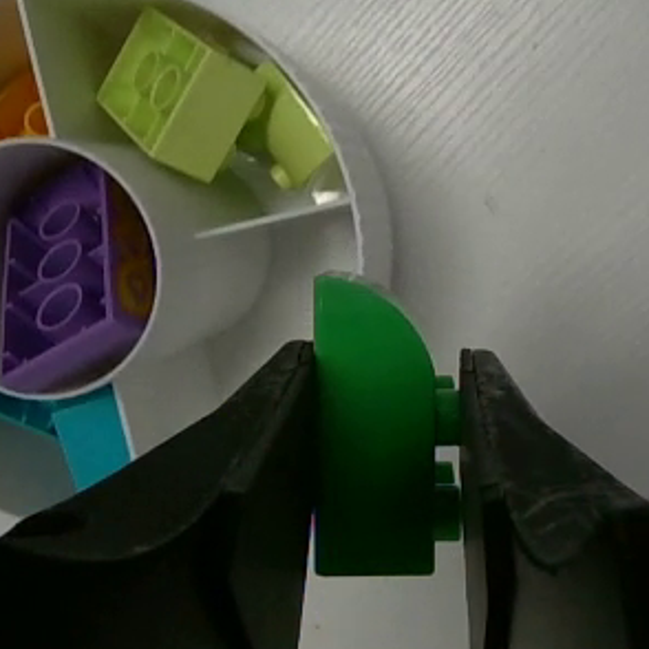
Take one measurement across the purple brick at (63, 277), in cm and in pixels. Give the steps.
Physical span ≈ 3.8 cm
Opposite edges: (6, 275), (153, 281)
Apparent span = √((153 - 6)² + (281 - 275)²) = 147 px
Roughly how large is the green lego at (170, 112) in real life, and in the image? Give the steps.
Physical span ≈ 3.2 cm
Opposite edges: (146, 153), (211, 46)
Apparent span = √((211 - 146)² + (153 - 46)²) = 125 px
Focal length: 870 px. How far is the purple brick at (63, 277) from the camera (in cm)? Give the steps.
Distance = focal length × physical span / apparent span = 870 × 3.8 / 147 = 22.5 cm
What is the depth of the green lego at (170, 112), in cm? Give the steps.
Distance = focal length × physical span / apparent span = 870 × 3.2 / 125 = 22.3 cm
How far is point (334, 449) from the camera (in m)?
0.140
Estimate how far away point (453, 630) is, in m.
0.322
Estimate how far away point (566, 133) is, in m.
0.304
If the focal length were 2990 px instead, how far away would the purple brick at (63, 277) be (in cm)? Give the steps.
Distance = focal length × physical span / apparent span = 2990 × 3.8 / 147 = 77.3 cm
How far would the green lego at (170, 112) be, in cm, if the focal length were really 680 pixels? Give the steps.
Distance = focal length × physical span / apparent span = 680 × 3.2 / 125 = 17.4 cm
